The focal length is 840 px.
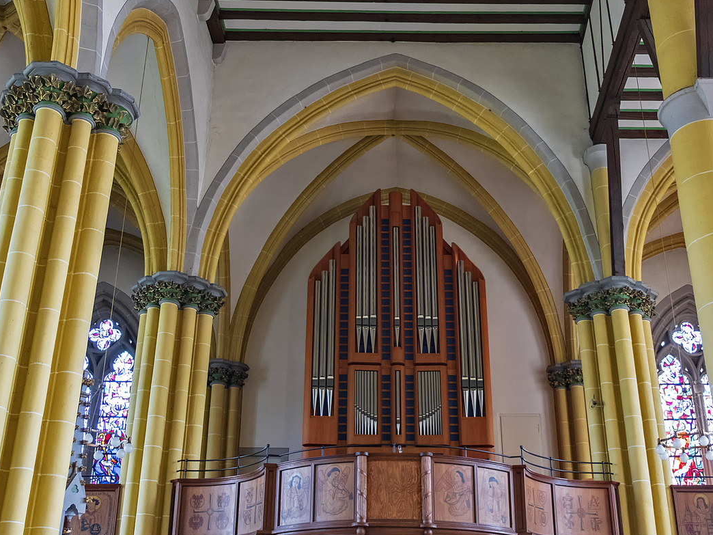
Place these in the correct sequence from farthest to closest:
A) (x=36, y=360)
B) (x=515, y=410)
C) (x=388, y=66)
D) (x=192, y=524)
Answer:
(x=515, y=410) → (x=388, y=66) → (x=192, y=524) → (x=36, y=360)

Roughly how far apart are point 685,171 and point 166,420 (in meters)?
8.10

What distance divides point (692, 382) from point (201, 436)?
35.4 feet

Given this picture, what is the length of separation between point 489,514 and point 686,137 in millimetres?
5919

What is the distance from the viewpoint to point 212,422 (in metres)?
16.4

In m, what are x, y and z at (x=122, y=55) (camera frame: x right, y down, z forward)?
(-3.36, -3.04, 12.18)

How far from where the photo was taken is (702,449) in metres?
14.1

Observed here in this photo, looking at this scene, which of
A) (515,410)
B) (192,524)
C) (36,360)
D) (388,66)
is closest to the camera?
(36,360)

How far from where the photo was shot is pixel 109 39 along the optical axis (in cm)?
926

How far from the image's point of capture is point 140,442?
12.0m

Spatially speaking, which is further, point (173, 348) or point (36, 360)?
point (173, 348)

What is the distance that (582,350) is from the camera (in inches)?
511

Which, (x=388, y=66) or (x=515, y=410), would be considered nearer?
(x=388, y=66)

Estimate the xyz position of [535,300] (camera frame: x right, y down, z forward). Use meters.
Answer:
(3.83, 0.70, 17.88)

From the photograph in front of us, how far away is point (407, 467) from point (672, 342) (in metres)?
9.76

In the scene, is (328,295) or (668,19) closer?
(668,19)

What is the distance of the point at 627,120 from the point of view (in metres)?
13.9

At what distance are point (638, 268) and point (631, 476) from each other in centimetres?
329

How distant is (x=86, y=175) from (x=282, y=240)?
345 inches

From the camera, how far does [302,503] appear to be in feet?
36.2

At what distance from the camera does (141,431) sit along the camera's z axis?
39.4 ft

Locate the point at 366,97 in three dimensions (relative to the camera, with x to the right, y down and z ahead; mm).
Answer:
(178, -2989, 14754)

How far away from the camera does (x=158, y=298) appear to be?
1273 centimetres
